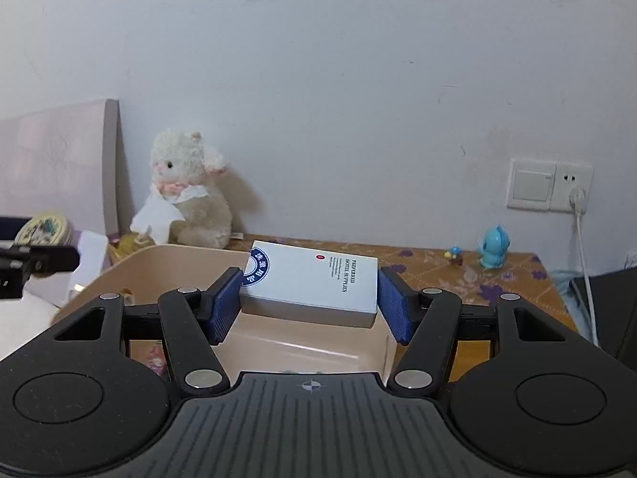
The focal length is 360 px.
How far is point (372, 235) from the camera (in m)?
0.65
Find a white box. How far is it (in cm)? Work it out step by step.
Position in the image: (313, 281)
Endpoints: (306, 322), (316, 249)
Apparent size = sqrt((316 - 306)**2 + (322 - 249)**2) = 74 px
Actual size ~ 2.9 cm
Distance = focal length * actual size / apparent size = 360 * 2.9 / 74 = 14.1 cm
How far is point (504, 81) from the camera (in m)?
0.50
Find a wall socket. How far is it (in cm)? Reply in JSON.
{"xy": [549, 185], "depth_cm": 52.8}
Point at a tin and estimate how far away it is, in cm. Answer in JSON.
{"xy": [43, 229], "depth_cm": 20.1}
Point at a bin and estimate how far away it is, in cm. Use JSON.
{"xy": [161, 264], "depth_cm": 40.3}
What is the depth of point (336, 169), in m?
0.62
